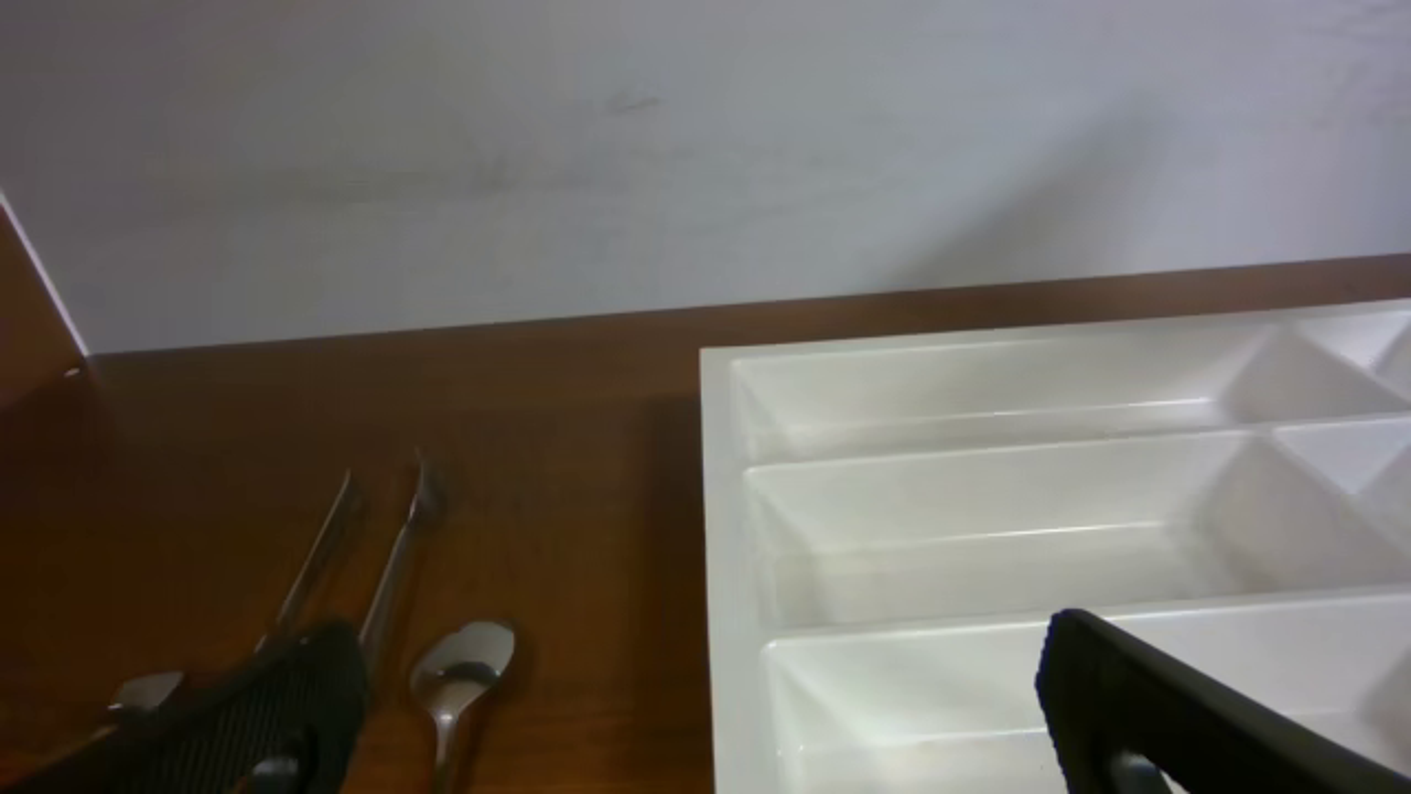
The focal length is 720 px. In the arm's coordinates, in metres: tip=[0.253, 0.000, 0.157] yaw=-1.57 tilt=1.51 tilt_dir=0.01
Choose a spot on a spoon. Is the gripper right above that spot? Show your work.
Spoon: at (464, 664)
Spot straight below the gripper: below the picture
Error right in the picture: about -0.117 m
Error up in the picture: about 0.142 m
Picture right, in the arm's axes = (cos(yaw), sin(yaw)) = (cos(-1.57), sin(-1.57)) = (0.001, -1.000)
Picture up, in the arm's axes = (-sin(yaw), cos(yaw)) = (1.000, 0.001)
Move = error right * picture right + error up * picture up = -0.117 * (0.001, -1.000) + 0.142 * (1.000, 0.001) = (0.142, 0.117) m
Goal = tip + move = (0.253, 0.000) + (0.142, 0.117) = (0.395, 0.117) m
Distance to move = sqrt(0.142^2 + 0.117^2) = 0.184 m
Lined up (within 0.02 m)? 0.184 >= 0.02, so no
